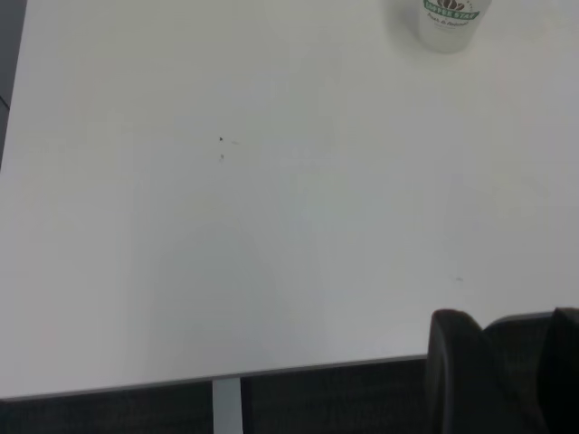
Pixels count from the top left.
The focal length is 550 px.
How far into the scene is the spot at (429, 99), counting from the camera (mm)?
593mm
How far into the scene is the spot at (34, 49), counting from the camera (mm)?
628mm
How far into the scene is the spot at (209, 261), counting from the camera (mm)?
518mm
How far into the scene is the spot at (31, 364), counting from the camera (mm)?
480mm
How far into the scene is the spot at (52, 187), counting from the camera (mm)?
553mm
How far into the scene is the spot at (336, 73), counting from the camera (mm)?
609mm
